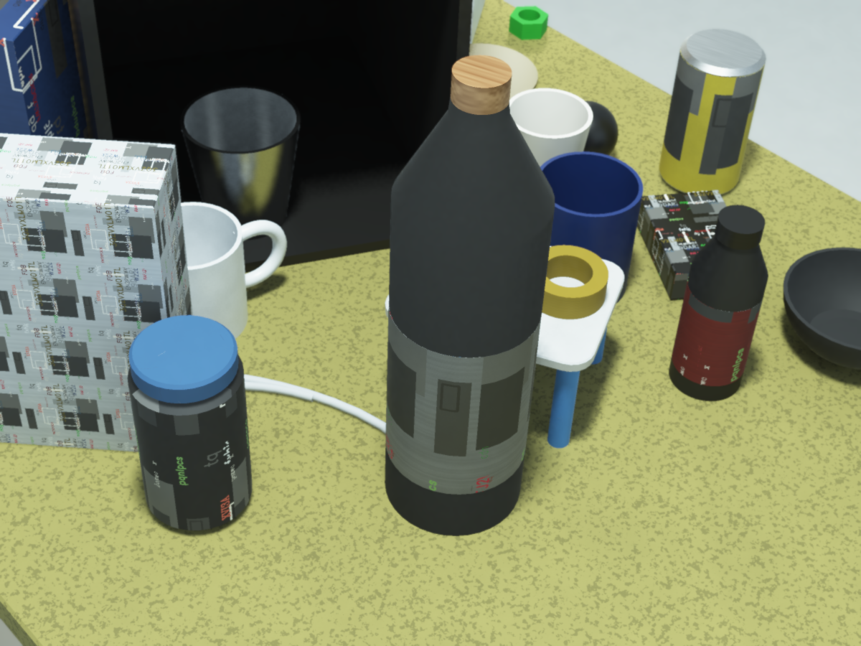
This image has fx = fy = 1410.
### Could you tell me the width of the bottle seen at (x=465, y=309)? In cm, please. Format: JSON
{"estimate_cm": 8.5}

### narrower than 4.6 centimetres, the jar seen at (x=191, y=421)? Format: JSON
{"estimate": false}

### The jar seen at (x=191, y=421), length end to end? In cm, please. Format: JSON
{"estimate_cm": 13.6}

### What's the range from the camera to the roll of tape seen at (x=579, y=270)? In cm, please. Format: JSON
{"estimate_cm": 93.3}

